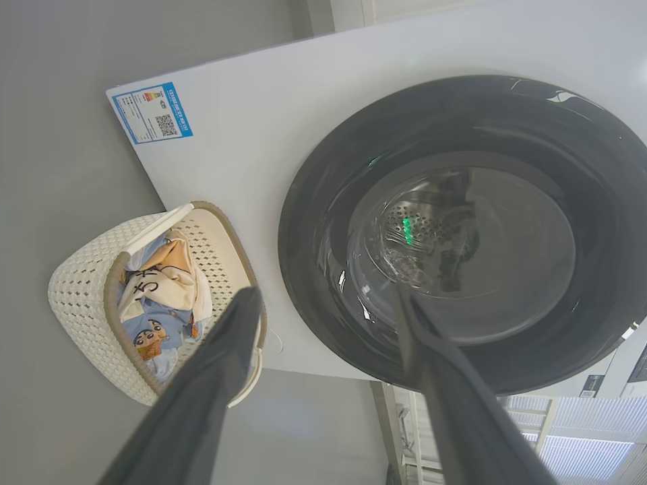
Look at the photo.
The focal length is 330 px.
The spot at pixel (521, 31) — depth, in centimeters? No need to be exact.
About 28 cm
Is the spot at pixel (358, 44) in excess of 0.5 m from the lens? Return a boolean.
False
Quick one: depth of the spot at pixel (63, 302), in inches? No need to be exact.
About 14 in
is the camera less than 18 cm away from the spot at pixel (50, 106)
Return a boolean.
False
